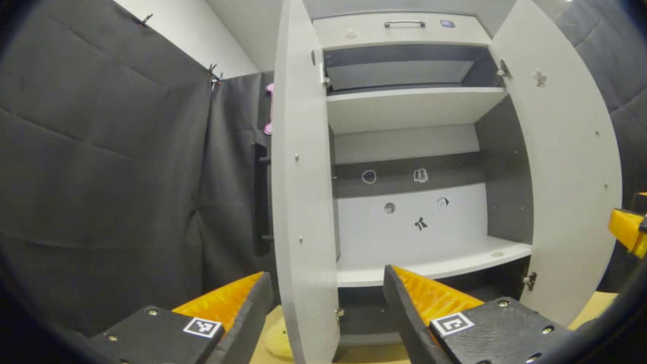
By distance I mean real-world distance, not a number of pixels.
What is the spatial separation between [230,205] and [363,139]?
702mm

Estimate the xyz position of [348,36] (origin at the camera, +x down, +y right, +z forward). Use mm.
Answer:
(-470, 73, 543)

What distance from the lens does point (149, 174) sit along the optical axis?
2.638 ft

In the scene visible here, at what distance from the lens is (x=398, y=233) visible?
63.6 centimetres

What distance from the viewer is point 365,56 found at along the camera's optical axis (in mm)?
591

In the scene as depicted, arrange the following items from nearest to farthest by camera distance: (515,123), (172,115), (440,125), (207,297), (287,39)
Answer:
(207,297) < (287,39) < (515,123) < (440,125) < (172,115)

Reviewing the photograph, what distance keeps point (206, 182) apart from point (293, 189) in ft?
3.144

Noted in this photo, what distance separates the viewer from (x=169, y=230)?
81.4 centimetres

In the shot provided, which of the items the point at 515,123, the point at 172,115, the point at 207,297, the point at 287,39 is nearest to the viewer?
the point at 207,297

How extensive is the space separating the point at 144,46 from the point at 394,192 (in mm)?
1354

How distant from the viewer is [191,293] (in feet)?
2.673

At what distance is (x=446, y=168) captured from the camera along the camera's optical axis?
0.620 metres

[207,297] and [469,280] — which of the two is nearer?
[207,297]

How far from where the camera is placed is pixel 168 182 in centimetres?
86.8

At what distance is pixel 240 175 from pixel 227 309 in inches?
38.21

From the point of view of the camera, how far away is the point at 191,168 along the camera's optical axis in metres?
1.012

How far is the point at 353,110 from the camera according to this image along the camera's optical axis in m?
0.571

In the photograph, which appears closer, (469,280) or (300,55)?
(300,55)

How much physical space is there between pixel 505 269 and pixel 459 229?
24.3 centimetres

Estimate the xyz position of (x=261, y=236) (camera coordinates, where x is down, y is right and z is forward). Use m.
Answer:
(0.083, -0.081, 0.293)

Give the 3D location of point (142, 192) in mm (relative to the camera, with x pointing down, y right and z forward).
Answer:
(78, -749, 753)

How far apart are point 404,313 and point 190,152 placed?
117.9 centimetres

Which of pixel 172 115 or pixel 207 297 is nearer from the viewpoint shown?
pixel 207 297
